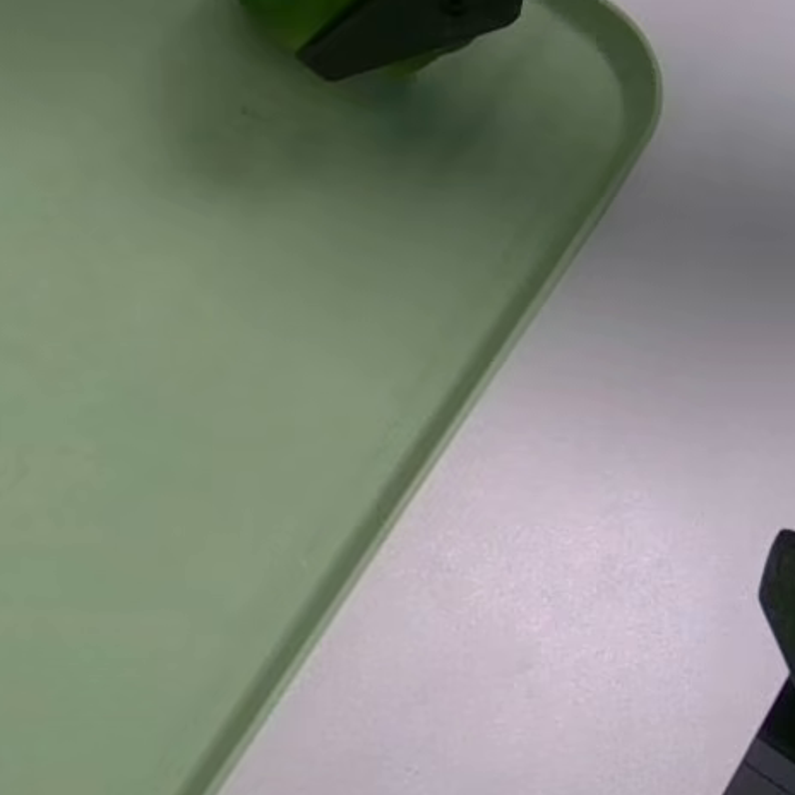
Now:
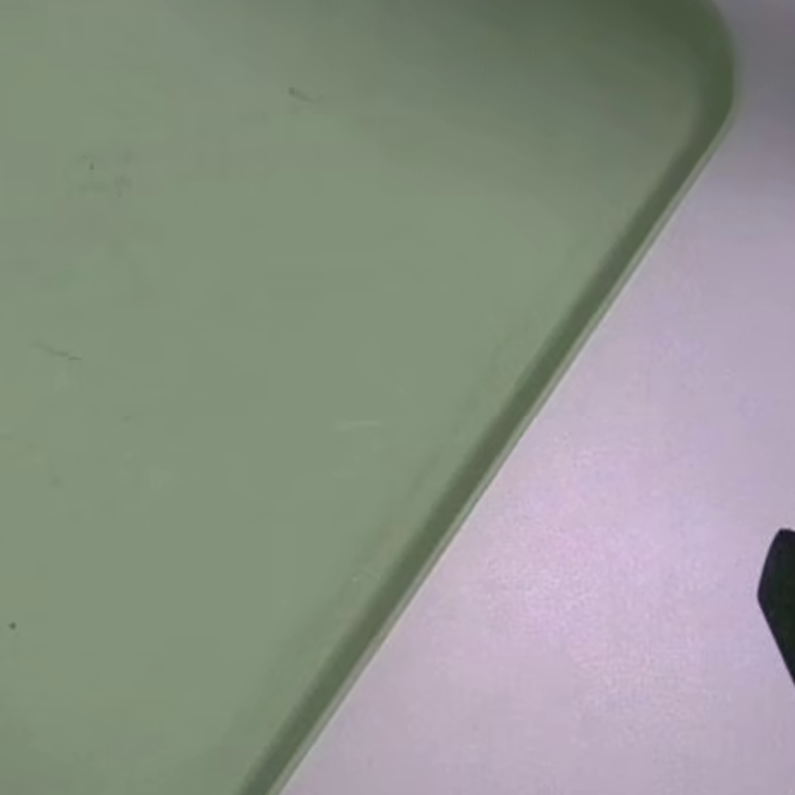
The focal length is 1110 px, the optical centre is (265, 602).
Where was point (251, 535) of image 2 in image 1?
[206, 522]
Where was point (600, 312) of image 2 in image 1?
[535, 309]
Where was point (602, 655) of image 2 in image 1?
[544, 632]
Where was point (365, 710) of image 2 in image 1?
[318, 687]
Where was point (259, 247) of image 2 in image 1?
[210, 252]
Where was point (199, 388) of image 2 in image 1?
[155, 384]
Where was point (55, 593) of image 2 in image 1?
[20, 579]
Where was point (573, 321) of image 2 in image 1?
[510, 317]
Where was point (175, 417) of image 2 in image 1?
[133, 412]
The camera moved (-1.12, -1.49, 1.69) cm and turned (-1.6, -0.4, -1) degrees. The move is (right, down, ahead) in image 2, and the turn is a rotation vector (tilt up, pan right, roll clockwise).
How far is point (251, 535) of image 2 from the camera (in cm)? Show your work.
Same point in image 1: (206, 522)
Lens distortion: small
Without the rotation = (206, 522) rotated by (1.6, 0.4, 1) degrees = (215, 490)
Shift in y = 490 - 535 = -45 px
Pixels from centre = 490 - 602 = -112 px
Depth = (focal length * move down - pixels from centre * move ahead) / shift = (1110 * (-1.49) - (-112) * 1.69) / (-45) = (-1653.9 - (-189.28)) / (-45) = -1464.62 / (-45) = 32.5 cm
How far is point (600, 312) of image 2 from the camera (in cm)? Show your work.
Same point in image 1: (535, 309)
Lens distortion: small
Without the rotation = (535, 309) rotated by (1.6, 0.4, 1) degrees = (551, 280)
Shift in x = 551 - 600 = -49 px
Pixels from centre = 551 - 265 = 286 px
Depth = (focal length * move right - pixels from centre * move ahead) / shift = (1110 * (-1.12) - 286 * 1.69) / (-49) = (-1243.2 - 483.34) / (-49) = -1726.54 / (-49) = 35.2 cm
